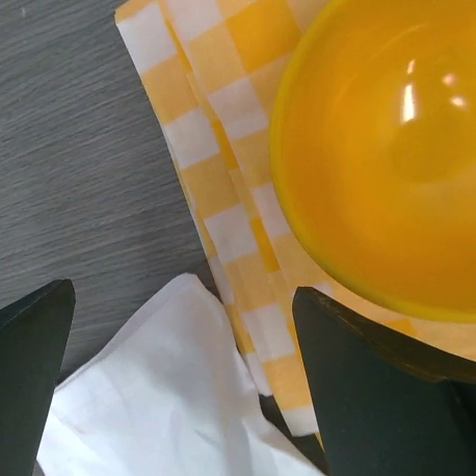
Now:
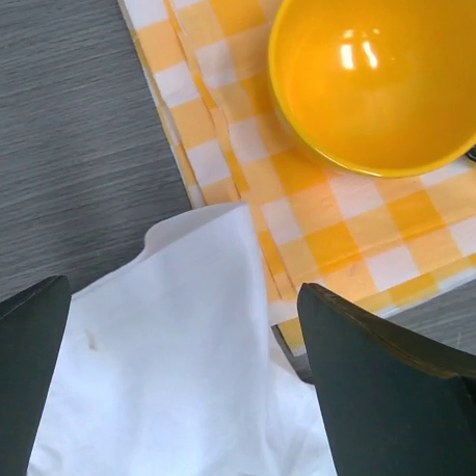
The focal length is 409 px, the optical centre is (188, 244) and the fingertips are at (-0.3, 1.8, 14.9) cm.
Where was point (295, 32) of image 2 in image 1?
[333, 70]
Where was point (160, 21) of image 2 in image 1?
[168, 58]
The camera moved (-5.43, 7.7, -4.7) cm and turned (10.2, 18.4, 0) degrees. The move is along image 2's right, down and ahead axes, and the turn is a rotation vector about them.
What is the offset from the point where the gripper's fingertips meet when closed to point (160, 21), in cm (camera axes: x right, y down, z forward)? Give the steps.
Same point in image 1: (168, 58)
Lens distortion: small
Corrected for the turn = (168, 58) rotated by (-10.2, -18.4, 0) degrees = (35, 131)
Shift in x = 35 - 160 = -125 px
Pixels from centre = 35 - 188 = -153 px
Depth = (focal length × move right - pixels from centre × move ahead) / shift = (409 × (-5.43) - (-153) × (-4.7)) / (-125) = (-2220.87 - 719.1) / (-125) = -2939.97 / (-125) = 23.5 cm
Right of the camera ≈ -1.6 cm
Down from the camera ≈ -13.0 cm
Offset = (right, down, depth) - fingertips = (-1.6, -13.0, 23.5) - (-0.3, 1.8, 14.9) = (-1.3, -14.8, 8.6) cm
If I closed now, would that point be between the fingertips? no
